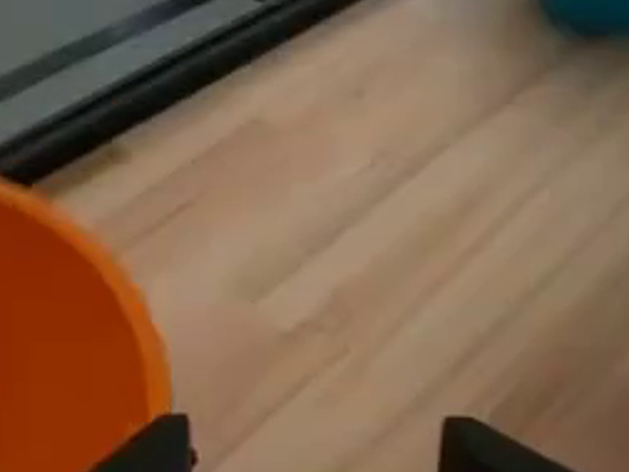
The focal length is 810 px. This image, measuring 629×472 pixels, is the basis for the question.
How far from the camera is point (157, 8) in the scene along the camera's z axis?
6.282 ft

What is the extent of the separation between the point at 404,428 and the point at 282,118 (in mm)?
209

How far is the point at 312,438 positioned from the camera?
335mm

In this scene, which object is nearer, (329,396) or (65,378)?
(65,378)

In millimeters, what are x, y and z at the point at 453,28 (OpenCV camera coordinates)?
(92, -137, 564)

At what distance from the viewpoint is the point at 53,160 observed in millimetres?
418

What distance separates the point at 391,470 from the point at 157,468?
0.261 meters

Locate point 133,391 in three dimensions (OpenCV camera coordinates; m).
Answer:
(-0.057, 0.049, 0.247)

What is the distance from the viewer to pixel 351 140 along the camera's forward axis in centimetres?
47.1

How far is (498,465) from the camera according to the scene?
3.47 inches

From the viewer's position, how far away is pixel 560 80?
53.9 cm

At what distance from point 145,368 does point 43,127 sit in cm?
22.2

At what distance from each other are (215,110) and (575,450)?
0.268m

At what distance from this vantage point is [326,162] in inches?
17.91

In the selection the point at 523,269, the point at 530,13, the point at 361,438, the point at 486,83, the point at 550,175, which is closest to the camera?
the point at 361,438

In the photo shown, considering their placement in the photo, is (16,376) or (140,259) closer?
(16,376)

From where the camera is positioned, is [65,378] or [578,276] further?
[578,276]

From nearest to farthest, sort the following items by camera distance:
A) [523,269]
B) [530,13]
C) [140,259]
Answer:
[140,259] < [523,269] < [530,13]

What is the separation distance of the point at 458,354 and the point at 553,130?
7.40 inches

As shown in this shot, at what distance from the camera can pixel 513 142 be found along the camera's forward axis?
48.8cm

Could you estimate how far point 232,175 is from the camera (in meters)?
0.438

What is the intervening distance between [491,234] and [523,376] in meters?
0.088

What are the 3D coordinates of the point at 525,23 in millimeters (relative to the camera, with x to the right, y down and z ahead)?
(143, -144, 580)
